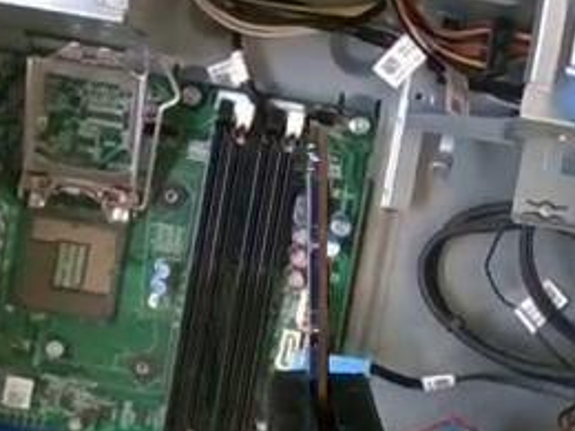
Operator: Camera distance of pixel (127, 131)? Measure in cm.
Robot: From the viewpoint of this photo, pixel (127, 131) is 35.9 cm away.
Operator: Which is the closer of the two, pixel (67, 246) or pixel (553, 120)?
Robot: Looking at pixel (67, 246) and pixel (553, 120), what sits nearer the lens is pixel (553, 120).
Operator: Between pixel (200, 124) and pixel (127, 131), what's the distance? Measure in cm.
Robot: Taking depth into account, pixel (200, 124) and pixel (127, 131) are 3.1 cm apart.
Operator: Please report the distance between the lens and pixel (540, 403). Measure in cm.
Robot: Pixel (540, 403) has a depth from the camera of 39.8 cm.
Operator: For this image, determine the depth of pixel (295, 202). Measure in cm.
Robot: The distance between the lens and pixel (295, 202) is 36.8 cm.
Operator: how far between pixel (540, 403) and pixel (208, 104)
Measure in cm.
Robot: The vector from pixel (540, 403) to pixel (208, 104) has a length of 19.8 cm.
